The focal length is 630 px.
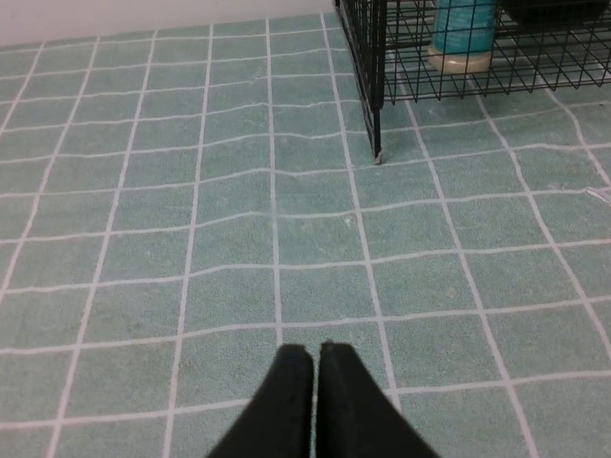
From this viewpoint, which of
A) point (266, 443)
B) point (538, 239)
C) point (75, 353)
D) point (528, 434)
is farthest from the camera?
point (538, 239)

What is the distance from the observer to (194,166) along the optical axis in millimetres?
400

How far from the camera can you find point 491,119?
1.371 ft

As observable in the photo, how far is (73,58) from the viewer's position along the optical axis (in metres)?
0.523

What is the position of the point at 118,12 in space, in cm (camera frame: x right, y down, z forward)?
(-16.2, -18.8, 54.6)

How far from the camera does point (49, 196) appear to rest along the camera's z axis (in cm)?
38.5

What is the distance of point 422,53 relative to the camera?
1.613 feet

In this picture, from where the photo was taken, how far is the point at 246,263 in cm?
33.2

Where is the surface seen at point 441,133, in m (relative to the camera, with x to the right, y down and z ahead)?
(0.088, -0.062, 0.410)

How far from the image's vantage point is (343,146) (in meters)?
0.405

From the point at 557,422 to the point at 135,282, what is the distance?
20.9cm

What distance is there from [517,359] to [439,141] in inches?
6.69

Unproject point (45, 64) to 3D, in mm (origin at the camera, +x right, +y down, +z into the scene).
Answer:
(-213, -135, 517)

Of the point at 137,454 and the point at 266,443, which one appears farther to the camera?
the point at 137,454

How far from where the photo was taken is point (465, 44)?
415 mm

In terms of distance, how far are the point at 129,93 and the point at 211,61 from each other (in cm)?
7.2

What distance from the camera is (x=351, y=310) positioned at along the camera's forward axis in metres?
0.303

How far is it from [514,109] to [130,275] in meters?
0.273

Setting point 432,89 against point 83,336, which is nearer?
point 83,336

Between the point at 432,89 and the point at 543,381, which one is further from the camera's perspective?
the point at 432,89

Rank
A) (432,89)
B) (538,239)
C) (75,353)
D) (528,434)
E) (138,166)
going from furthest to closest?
(432,89)
(138,166)
(538,239)
(75,353)
(528,434)

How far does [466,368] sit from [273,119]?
23.1 centimetres

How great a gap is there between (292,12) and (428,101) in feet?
0.608
